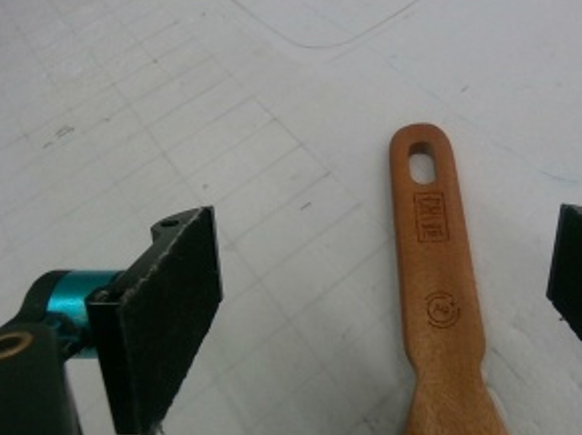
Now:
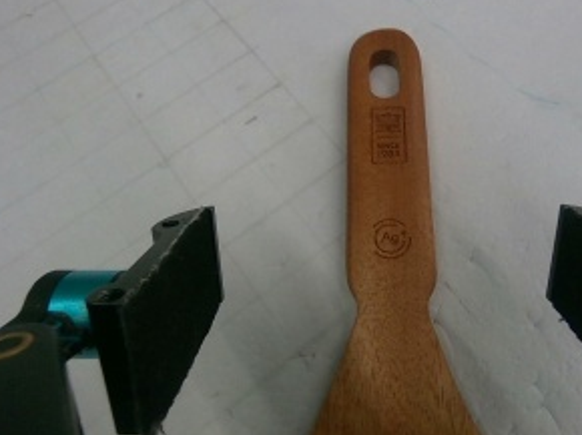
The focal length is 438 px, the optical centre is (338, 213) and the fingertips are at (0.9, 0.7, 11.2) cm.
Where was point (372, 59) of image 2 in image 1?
[410, 150]
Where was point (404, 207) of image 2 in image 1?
[451, 281]
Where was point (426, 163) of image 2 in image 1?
[466, 240]
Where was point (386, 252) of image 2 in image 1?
[439, 322]
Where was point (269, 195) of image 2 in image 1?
[326, 272]
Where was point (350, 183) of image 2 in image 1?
[400, 260]
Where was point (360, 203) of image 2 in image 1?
[411, 278]
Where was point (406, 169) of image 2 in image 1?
[449, 246]
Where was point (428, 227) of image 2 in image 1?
[474, 298]
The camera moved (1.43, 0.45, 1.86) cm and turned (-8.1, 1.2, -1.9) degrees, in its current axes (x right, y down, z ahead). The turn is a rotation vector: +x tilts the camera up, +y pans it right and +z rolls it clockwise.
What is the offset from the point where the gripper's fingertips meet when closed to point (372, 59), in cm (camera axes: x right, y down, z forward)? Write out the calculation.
In image 1: (410, 150)
Lens distortion: small
Without the rotation = (410, 150) rotated by (8.1, -1.2, 1.9) degrees = (406, 88)
Shift in x = 406 − 372 = 34 px
Pixels from centre = 406 − 338 = 68 px
Depth = (focal length × move right − pixels from centre × move ahead) ÷ shift = (438 × 1.43 − 68 × 1.86) ÷ 34 = (626.34 − 126.48) ÷ 34 = 499.86 ÷ 34 = 14.7 cm
Right of the camera = (x − centre x) × depth ÷ focal length = (372 − 338) × 14.7 ÷ 438 = 1.1 cm
Down from the camera = (y − centre y) × depth ÷ focal length = (59 − 213) × 14.7 ÷ 438 = -5.2 cm
Offset = (right, down, depth) − fingertips = (1.1, -5.2, 14.7) − (0.9, 0.7, 11.2) = (0.2, -5.9, 3.5) cm
Between the fingers? no
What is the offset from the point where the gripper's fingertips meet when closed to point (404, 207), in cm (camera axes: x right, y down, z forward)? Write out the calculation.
In image 1: (451, 281)
Lens distortion: small
Without the rotation = (451, 281) rotated by (8.1, -1.2, 1.9) degrees = (439, 222)
Shift in x = 439 − 404 = 35 px
Pixels from centre = 439 − 338 = 101 px
Depth = (focal length × move right − pixels from centre × move ahead) ÷ shift = (438 × 1.43 − 101 × 1.86) ÷ 35 = (626.34 − 187.86) ÷ 35 = 438.48 ÷ 35 = 12.5 cm
Right of the camera = (x − centre x) × depth ÷ focal length = (404 − 338) × 12.5 ÷ 438 = 1.9 cm
Down from the camera = (y − centre y) × depth ÷ focal length = (207 − 213) × 12.5 ÷ 438 = -0.2 cm
Offset = (right, down, depth) − fingertips = (1.9, -0.2, 12.5) − (0.9, 0.7, 11.2) = (1.0, -0.9, 1.3) cm
Between the fingers? maybe
